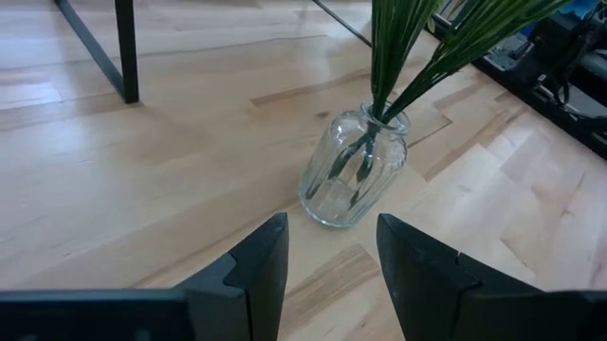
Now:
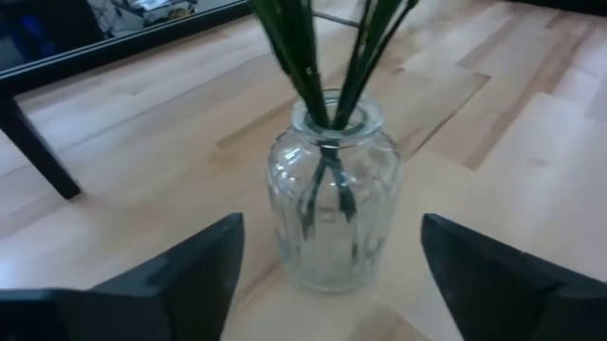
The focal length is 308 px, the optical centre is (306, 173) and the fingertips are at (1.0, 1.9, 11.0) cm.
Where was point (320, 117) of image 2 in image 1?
[376, 112]
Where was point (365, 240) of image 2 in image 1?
[363, 197]
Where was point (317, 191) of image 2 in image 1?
[354, 153]
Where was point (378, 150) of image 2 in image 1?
[398, 146]
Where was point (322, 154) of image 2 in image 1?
[367, 132]
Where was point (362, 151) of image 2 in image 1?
[390, 141]
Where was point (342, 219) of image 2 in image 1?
[356, 178]
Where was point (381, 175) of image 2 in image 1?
[392, 161]
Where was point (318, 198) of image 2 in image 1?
[351, 157]
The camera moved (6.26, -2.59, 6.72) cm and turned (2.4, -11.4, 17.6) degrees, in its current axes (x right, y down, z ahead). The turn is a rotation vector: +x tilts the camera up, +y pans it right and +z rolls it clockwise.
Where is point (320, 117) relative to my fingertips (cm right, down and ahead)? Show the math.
Match in image 1: (376, 112)
Lens distortion: small
Corrected for the turn = (376, 112) rotated by (-2.4, 11.4, -17.6) degrees = (421, 93)
Disparity in x = 421 − 320 = 101 px
Pixels from centre = 421 − 306 = 115 px
Depth = (focal length × move right − pixels from centre × move ahead) ÷ disparity = (308 × 6.26 − 115 × 6.72) ÷ 101 = (1928.08 − 772.8) ÷ 101 = 1155.28 ÷ 101 = 11.4 cm
Right of the camera = (x − centre x) × depth ÷ focal length = (320 − 306) × 11.4 ÷ 308 = 0.5 cm
Down from the camera = (y − centre y) × depth ÷ focal length = (117 − 173) × 11.4 ÷ 308 = -2.1 cm
Offset = (right, down, depth) − fingertips = (0.5, -2.1, 11.4) − (1.0, 1.9, 11.0) = (-0.5, -4.0, 0.4) cm
If I closed now, would that point be between the fingertips? no
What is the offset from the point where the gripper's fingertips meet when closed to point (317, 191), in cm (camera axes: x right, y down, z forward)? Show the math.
Match in image 1: (354, 153)
Lens distortion: small
Corrected for the turn = (354, 153) rotated by (-2.4, 11.4, -17.6) degrees = (412, 141)
Disparity in x = 412 − 317 = 95 px
Pixels from centre = 412 − 306 = 106 px
Depth = (focal length × move right − pixels from centre × move ahead) ÷ disparity = (308 × 6.26 − 106 × 6.72) ÷ 95 = (1928.08 − 712.32) ÷ 95 = 1215.76 ÷ 95 = 12.8 cm
Right of the camera = (x − centre x) × depth ÷ focal length = (317 − 306) × 12.8 ÷ 308 = 0.5 cm
Down from the camera = (y − centre y) × depth ÷ focal length = (191 − 173) × 12.8 ÷ 308 = 0.7 cm
Offset = (right, down, depth) − fingertips = (0.5, 0.7, 12.8) − (1.0, 1.9, 11.0) = (-0.5, -1.2, 1.8) cm
If I closed now, would that point be between the fingertips? no
